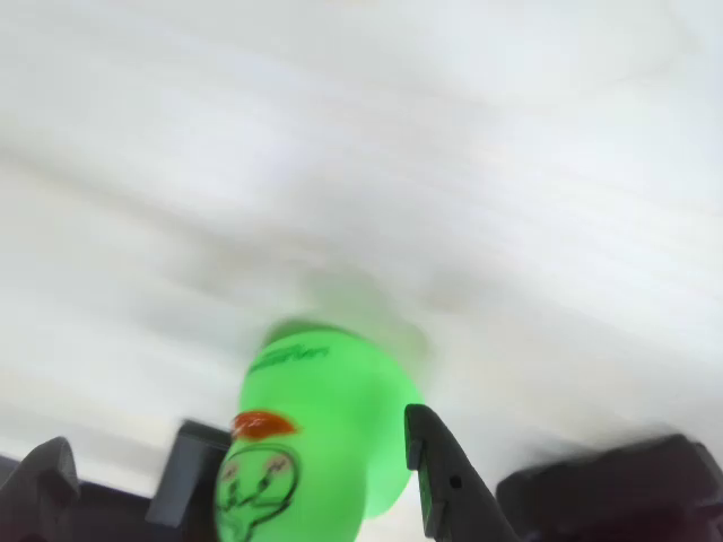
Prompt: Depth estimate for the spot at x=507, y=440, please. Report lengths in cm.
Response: The scene depth at the spot at x=507, y=440 is 12.8 centimeters.

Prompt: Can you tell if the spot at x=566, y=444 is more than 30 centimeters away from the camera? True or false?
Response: False.

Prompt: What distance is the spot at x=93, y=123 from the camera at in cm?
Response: The distance from the camera to the spot at x=93, y=123 comes out to 10.0 centimeters.

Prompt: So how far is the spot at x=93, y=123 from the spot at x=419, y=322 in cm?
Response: Between the spot at x=93, y=123 and the spot at x=419, y=322, the distance is 10.1 centimeters.

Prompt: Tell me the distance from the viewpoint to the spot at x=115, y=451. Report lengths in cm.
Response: The spot at x=115, y=451 is at a depth of 15.2 centimeters.

